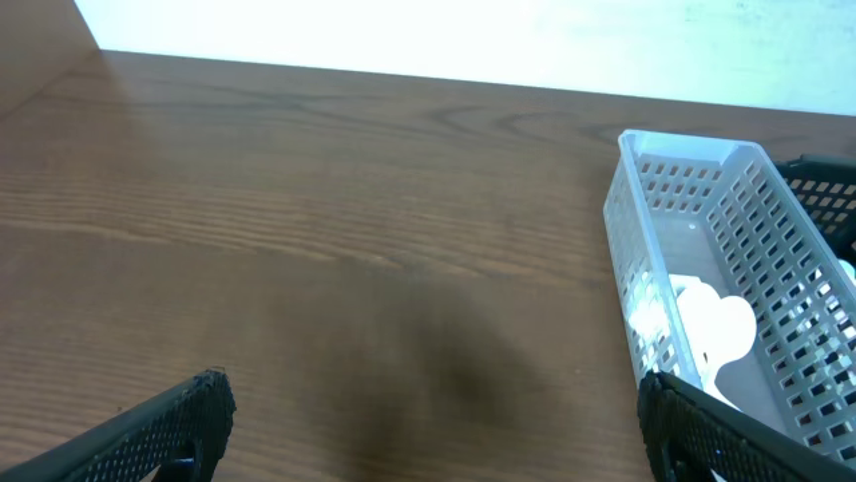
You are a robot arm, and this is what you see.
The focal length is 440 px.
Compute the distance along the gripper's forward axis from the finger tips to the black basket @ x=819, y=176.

11 inches

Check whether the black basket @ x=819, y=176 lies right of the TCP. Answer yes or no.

Yes

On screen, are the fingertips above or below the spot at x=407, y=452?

Above

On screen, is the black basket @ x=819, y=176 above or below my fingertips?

Above

